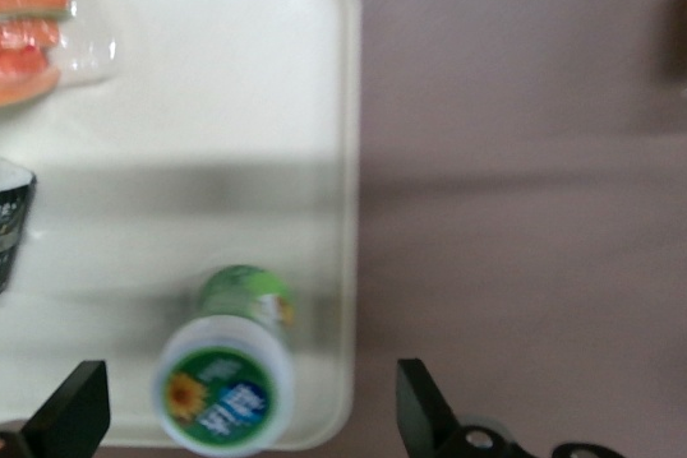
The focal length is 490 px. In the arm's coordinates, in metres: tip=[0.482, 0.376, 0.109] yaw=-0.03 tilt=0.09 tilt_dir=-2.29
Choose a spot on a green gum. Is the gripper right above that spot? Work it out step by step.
Green gum: pixel (225, 379)
Spot straight below the gripper: (282, 255)
Offset right in the image ≈ -0.016 m
Offset up in the image ≈ -0.024 m
Image right, in the arm's axes = (cos(yaw), sin(yaw)) = (cos(-0.03), sin(-0.03)) = (1.000, -0.030)
Image up, in the arm's axes = (-sin(yaw), cos(yaw)) = (0.030, 1.000)
Move = offset right * image right + offset up * image up = -0.016 * (1.000, -0.030) + (-0.024) * (0.030, 1.000) = (-0.017, -0.024) m
New position = tip + move = (0.482, 0.376) + (-0.017, -0.024) = (0.465, 0.352) m
Length of the move = sqrt((-0.017)^2 + (-0.024)^2) = 0.029 m
Lined up (within 0.02 m)? 0.029 >= 0.02, so no
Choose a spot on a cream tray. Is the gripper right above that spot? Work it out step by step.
Cream tray: pixel (233, 81)
Spot straight below the gripper: (282, 255)
Offset right in the image ≈ -0.022 m
Offset up in the image ≈ 0.090 m
Image right, in the arm's axes = (cos(yaw), sin(yaw)) = (cos(-0.03), sin(-0.03)) = (1.000, -0.030)
Image up, in the arm's axes = (-sin(yaw), cos(yaw)) = (0.030, 1.000)
Move = offset right * image right + offset up * image up = -0.022 * (1.000, -0.030) + 0.090 * (0.030, 1.000) = (-0.019, 0.091) m
New position = tip + move = (0.482, 0.376) + (-0.019, 0.091) = (0.463, 0.467) m
Length of the move = sqrt((-0.019)^2 + 0.091^2) = 0.093 m
Lined up (within 0.02 m)? 0.093 >= 0.02, so no
